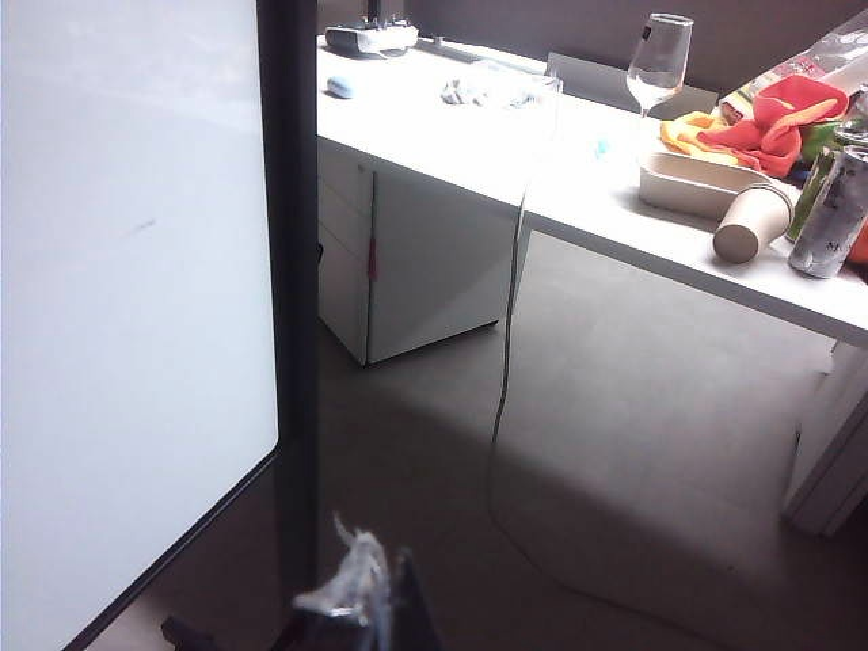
Operator: What's the sideways correction so the jaws line up with the whiteboard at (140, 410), in cm? Answer in JSON. Count right as positive.
Robot: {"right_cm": -18.1}
Operator: How far forward of the tool tip is the whiteboard, along the tool axis, in cm? Answer in JSON.
Robot: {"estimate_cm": 24.2}
